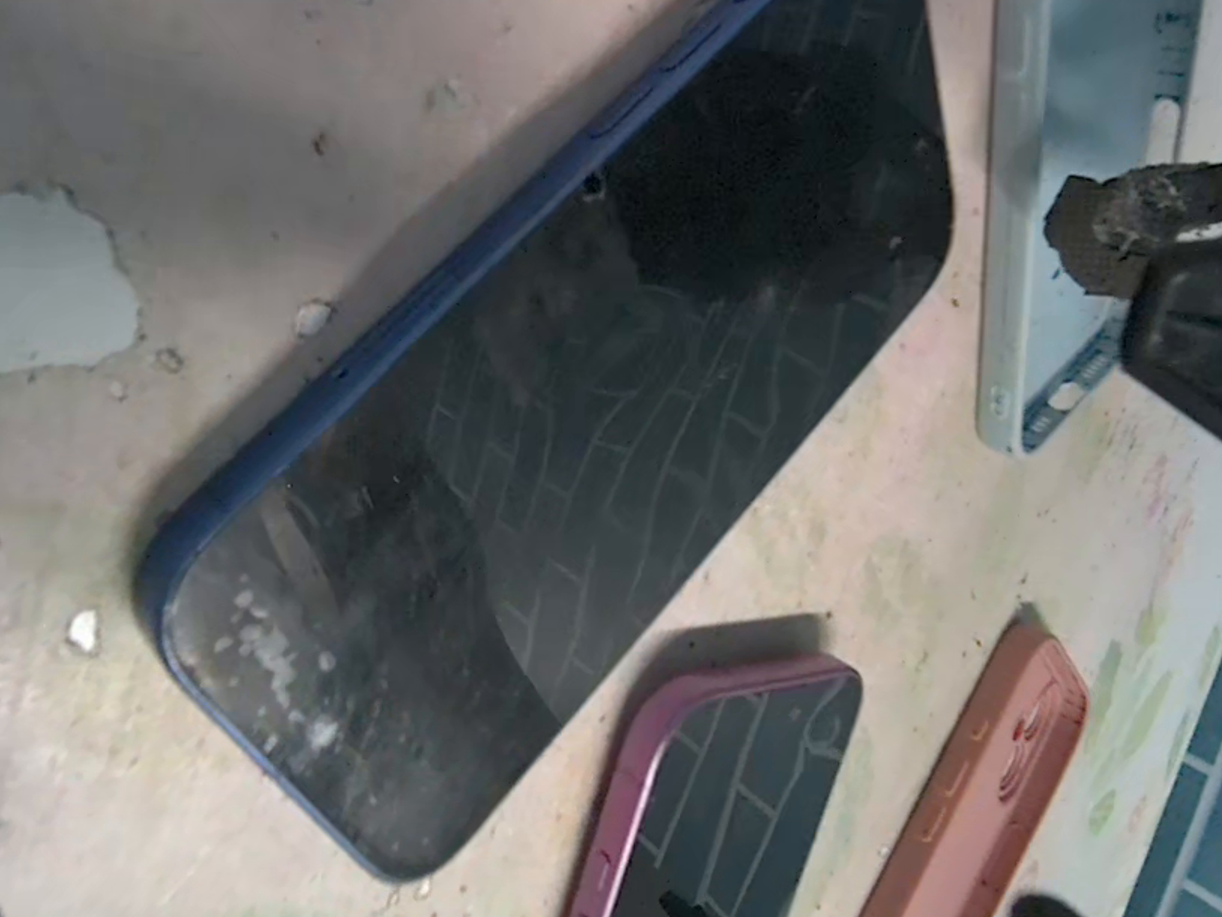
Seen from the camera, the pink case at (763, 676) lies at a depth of 19.3 centimetres.
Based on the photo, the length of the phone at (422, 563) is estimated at 14.7 centimetres.
